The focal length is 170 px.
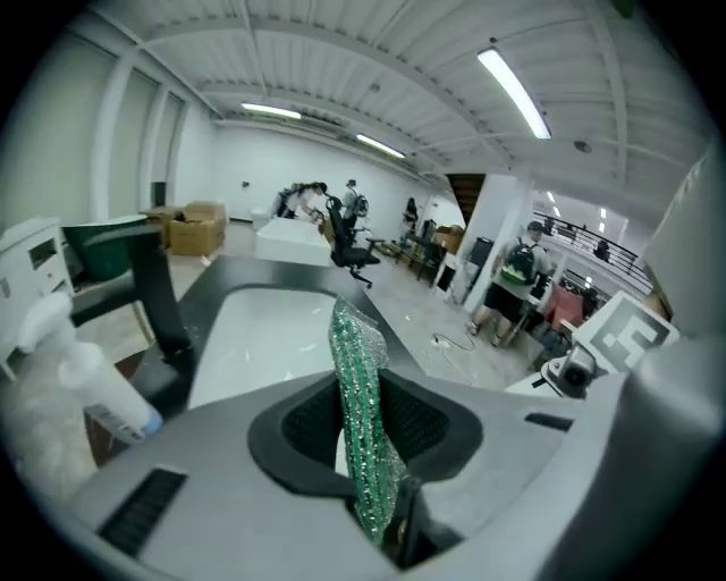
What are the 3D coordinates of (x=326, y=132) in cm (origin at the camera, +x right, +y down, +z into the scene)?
(-78.3, -359.1, 312.5)

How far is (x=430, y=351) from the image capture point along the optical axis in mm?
1637

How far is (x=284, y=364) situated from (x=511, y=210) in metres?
3.58

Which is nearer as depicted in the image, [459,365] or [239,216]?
[459,365]

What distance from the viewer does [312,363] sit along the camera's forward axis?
30.7cm

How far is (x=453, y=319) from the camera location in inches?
94.51

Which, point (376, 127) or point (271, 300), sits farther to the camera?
point (376, 127)

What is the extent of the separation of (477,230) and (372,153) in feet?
10.72

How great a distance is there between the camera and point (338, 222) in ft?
6.11

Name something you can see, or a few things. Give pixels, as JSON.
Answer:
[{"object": "green sparkly scrub cloth", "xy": [362, 398]}]

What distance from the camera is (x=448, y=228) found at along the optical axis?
3469 mm

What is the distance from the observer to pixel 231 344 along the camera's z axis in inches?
10.56

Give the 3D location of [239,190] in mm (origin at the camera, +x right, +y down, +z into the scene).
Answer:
(-3088, -2497, 3526)

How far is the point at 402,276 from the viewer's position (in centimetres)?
347.4

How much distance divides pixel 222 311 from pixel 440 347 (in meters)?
1.94

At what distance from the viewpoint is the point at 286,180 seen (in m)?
3.82

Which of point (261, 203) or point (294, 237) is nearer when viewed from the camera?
point (294, 237)

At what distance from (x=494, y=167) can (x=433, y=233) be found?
1.88 metres
